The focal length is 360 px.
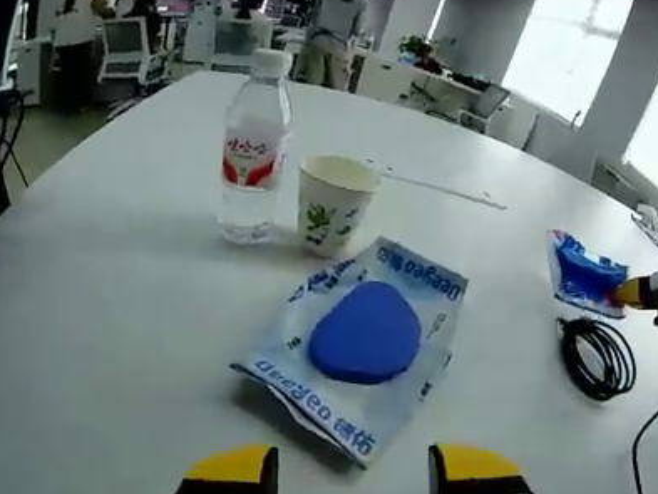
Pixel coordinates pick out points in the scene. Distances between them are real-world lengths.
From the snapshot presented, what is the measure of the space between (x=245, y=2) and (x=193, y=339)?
2.688 meters

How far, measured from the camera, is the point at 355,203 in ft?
0.992

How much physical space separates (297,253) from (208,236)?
3.50 inches

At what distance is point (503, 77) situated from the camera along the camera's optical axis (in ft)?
13.087

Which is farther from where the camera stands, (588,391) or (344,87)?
(344,87)

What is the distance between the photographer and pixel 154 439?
0.557ft

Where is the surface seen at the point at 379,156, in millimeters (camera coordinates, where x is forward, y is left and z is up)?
(611, -87, 162)

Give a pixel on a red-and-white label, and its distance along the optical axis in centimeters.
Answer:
(255, 149), 27.1 centimeters

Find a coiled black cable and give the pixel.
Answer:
[598,355]

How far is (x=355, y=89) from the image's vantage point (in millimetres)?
2974

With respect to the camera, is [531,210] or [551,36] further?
[551,36]

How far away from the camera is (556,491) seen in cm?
17.9

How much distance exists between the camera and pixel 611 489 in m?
0.177

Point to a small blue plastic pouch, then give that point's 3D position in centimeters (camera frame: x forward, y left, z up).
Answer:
(581, 267), at (34.3, -30.0, -1.4)

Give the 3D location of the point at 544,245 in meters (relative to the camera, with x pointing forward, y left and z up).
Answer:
(0.511, -0.357, 0.013)

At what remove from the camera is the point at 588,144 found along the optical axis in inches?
58.51

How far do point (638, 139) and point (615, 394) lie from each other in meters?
2.983

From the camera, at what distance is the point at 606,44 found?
2238 millimetres

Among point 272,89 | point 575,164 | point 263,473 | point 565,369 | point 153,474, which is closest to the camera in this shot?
point 263,473

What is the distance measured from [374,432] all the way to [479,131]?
325.1 cm
